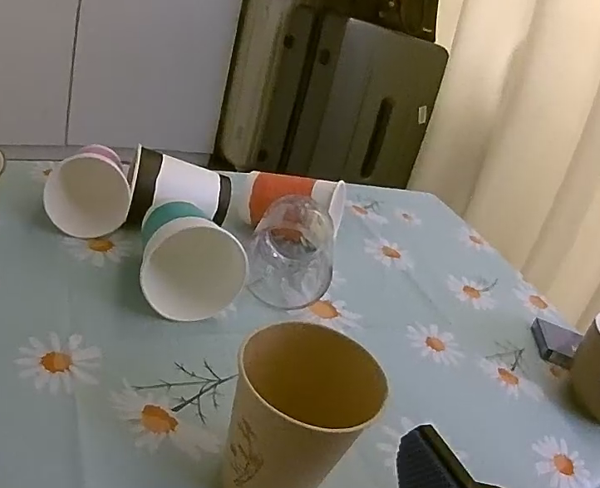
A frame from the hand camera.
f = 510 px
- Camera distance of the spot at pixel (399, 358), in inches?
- Close to 15.8in.
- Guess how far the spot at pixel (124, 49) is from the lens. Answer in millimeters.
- The spot at pixel (124, 49) sits about 1443mm away.
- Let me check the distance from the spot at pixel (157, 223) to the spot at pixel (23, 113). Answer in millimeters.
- Roughly 1326mm.
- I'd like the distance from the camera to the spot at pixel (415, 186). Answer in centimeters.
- Around 145.0cm.
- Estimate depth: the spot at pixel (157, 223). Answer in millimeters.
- Looks like 375mm.
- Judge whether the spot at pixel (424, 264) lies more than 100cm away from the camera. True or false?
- false
